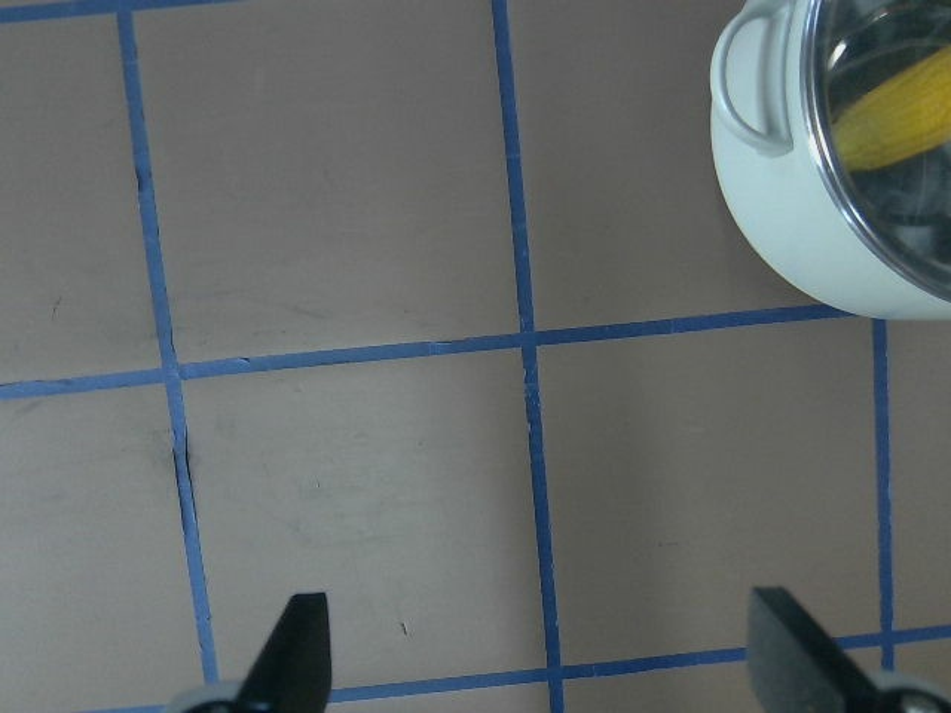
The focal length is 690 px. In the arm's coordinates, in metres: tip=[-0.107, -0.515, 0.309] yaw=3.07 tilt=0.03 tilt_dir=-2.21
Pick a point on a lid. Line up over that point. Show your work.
Lid: pixel (867, 170)
Where the gripper would land: (491, 406)
Offset right in the image ≈ 0.220 m
Offset up in the image ≈ 0.147 m
Image right, in the arm's axes = (cos(yaw), sin(yaw)) = (cos(3.07), sin(3.07)) = (-0.997, 0.072)
Image up, in the arm's axes = (-sin(yaw), cos(yaw)) = (-0.072, -0.997)
Move = offset right × image right + offset up × image up = 0.220 × (-0.997, 0.072) + 0.147 × (-0.072, -0.997) = (-0.230, -0.131) m
New position = tip + move = (-0.107, -0.515) + (-0.230, -0.131) = (-0.337, -0.646) m
Length of the move = √((-0.230)² + (-0.131)²) = 0.265 m
Lined up to begin with (within 0.02 m)? 0.265 ≥ 0.02, so no
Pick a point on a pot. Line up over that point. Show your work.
Pot: pixel (853, 229)
Where the gripper would land: (491, 406)
Offset right in the image ≈ 0.171 m
Offset up in the image ≈ 0.104 m
Image right, in the arm's axes = (cos(yaw), sin(yaw)) = (cos(3.07), sin(3.07)) = (-0.997, 0.072)
Image up, in the arm's axes = (-sin(yaw), cos(yaw)) = (-0.072, -0.997)
Move = offset right × image right + offset up × image up = 0.171 × (-0.997, 0.072) + 0.104 × (-0.072, -0.997) = (-0.178, -0.091) m
New position = tip + move = (-0.107, -0.515) + (-0.178, -0.091) = (-0.285, -0.606) m
Length of the move = √((-0.178)² + (-0.091)²) = 0.200 m
Lined up to begin with (within 0.02 m)? 0.200 ≥ 0.02, so no
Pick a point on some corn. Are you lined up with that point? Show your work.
Corn: pixel (899, 119)
Where the gripper would land: (491, 406)
Offset right in the image ≈ 0.219 m
Offset up in the image ≈ 0.167 m
Image right, in the arm's axes = (cos(yaw), sin(yaw)) = (cos(3.07), sin(3.07)) = (-0.997, 0.072)
Image up, in the arm's axes = (-sin(yaw), cos(yaw)) = (-0.072, -0.997)
Move = offset right × image right + offset up × image up = 0.219 × (-0.997, 0.072) + 0.167 × (-0.072, -0.997) = (-0.230, -0.151) m
New position = tip + move = (-0.107, -0.515) + (-0.230, -0.151) = (-0.337, -0.666) m
Length of the move = √((-0.230)² + (-0.151)²) = 0.275 m
Lined up (within 0.02 m)? 0.275 ≥ 0.02, so no
